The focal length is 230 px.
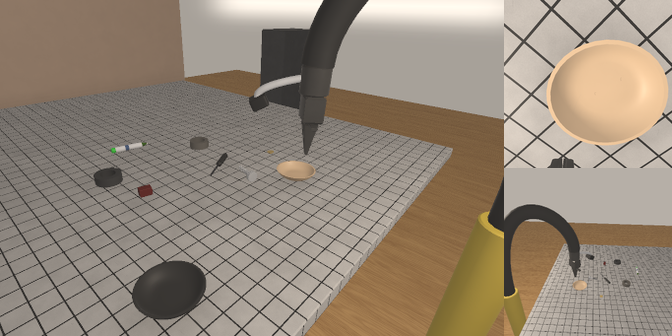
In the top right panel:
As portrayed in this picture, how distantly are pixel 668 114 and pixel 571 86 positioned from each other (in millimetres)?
87

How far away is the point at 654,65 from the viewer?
15.8cm

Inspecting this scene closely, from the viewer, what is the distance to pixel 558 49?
0.172 metres

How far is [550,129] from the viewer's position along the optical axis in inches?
8.10

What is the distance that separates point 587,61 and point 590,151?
93 millimetres

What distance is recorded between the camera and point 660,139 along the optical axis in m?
0.211

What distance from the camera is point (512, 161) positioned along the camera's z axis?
0.223 metres

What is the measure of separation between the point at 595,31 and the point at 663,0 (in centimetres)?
5.0

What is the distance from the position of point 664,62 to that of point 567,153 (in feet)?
0.398

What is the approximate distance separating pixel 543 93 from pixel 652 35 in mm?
97

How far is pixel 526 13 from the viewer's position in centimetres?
16.0

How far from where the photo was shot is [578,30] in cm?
16.6

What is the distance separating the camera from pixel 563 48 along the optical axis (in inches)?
6.76

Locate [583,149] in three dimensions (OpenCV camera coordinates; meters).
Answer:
(-0.005, 0.063, 0.217)

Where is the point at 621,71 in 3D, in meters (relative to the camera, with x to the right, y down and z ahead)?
(0.026, -0.010, 0.176)

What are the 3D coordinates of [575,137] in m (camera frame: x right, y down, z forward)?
(-0.010, 0.044, 0.185)

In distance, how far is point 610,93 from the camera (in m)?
0.185
